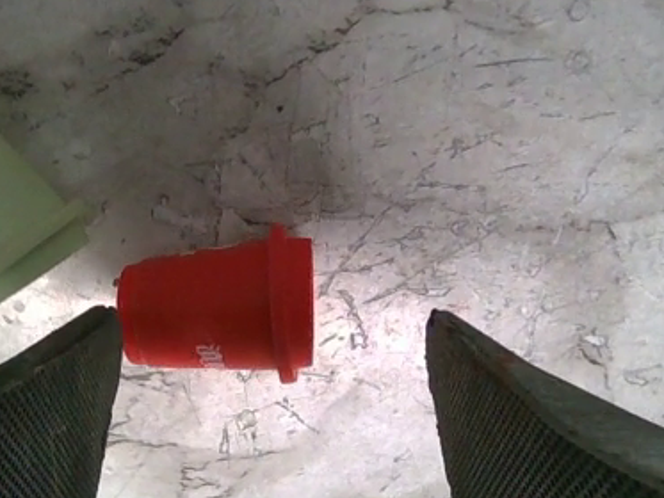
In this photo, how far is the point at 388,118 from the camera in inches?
6.77

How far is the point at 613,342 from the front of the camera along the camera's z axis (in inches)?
8.23

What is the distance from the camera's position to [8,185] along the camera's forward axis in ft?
0.442

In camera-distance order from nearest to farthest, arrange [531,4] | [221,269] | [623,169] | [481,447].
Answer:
[481,447]
[221,269]
[531,4]
[623,169]

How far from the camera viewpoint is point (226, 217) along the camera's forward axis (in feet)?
0.564

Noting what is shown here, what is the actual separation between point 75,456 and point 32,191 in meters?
0.055

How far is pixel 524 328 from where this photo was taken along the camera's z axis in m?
0.201

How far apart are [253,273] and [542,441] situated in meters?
0.077

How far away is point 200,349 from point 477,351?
0.205ft

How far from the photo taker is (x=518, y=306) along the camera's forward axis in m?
0.198

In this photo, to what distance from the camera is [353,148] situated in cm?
17.3

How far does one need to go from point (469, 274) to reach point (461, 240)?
0.034 feet

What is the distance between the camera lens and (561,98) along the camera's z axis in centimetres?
17.9

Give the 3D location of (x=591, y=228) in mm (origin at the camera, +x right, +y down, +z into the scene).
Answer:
(70, -6, 194)

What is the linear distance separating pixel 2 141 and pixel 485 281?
126 mm

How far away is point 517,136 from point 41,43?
0.383 ft

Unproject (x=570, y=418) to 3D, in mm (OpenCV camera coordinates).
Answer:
(30, 21, 89)

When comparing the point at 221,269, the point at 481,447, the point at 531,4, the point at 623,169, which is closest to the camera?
the point at 481,447

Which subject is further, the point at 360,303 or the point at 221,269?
the point at 360,303

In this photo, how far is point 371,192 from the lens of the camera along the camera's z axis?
0.178 m

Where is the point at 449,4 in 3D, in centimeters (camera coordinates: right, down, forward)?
(2.7, -5.8, 16.5)

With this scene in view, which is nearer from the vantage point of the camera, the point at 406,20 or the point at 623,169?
the point at 406,20
